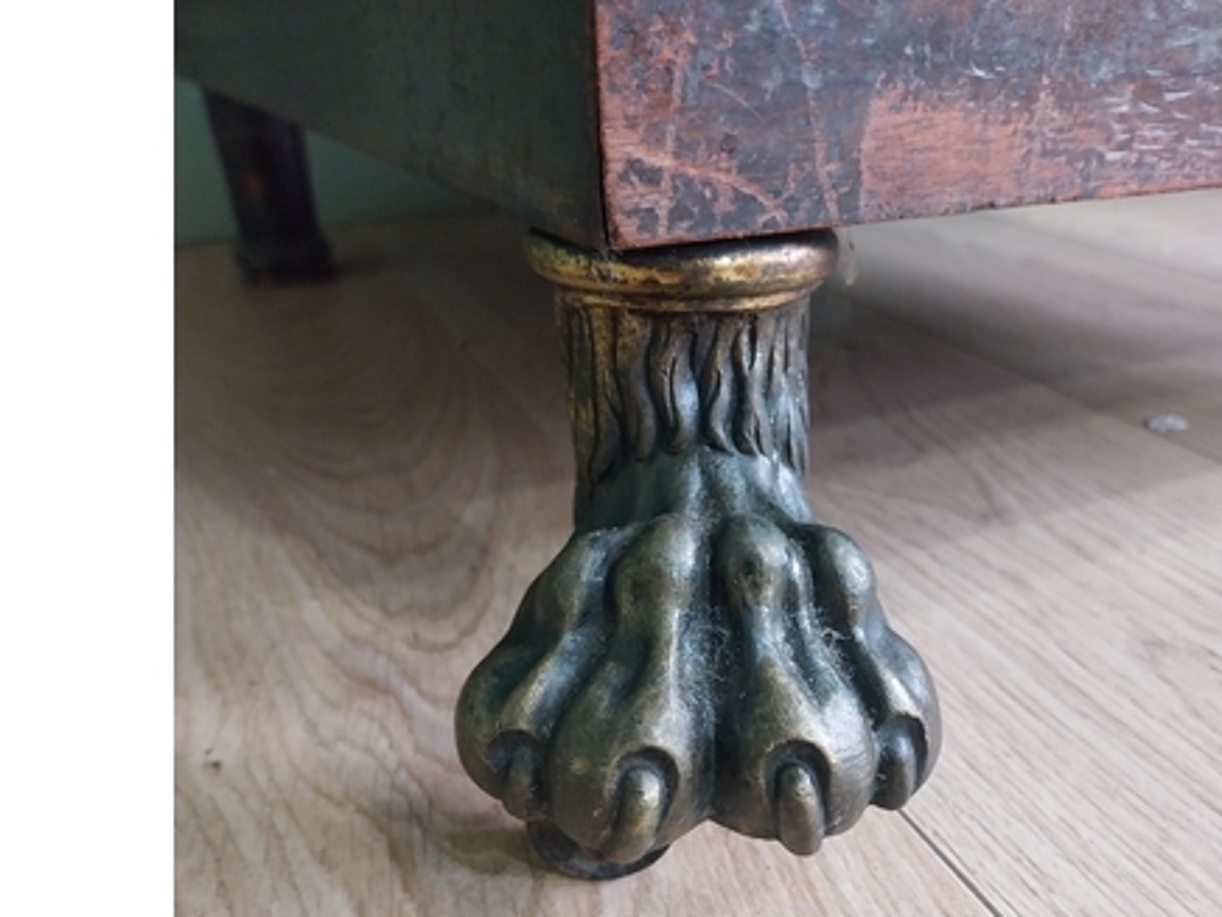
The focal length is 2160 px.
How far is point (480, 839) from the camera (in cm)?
50.0
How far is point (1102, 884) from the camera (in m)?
0.480
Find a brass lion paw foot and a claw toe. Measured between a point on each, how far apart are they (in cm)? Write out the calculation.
Brass lion paw foot: at (693, 581), depth ≈ 44.2 cm
Claw toe: at (637, 814), depth ≈ 42.2 cm
Offset across the image ≈ 4.7 cm
Depth offset = 44.2 - 42.2 = 2.0 cm
Total distance = sqrt(offset across the image^2 + depth offset^2) = sqrt(4.7^2 + 2.0^2) = 5.1 cm
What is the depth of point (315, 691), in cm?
57.1
